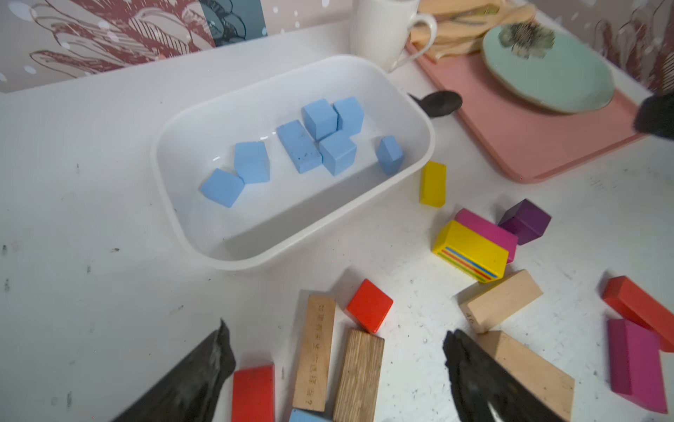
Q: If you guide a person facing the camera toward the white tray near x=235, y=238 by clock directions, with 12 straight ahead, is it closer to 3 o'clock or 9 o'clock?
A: 3 o'clock
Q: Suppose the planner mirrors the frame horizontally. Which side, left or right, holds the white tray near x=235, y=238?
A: right
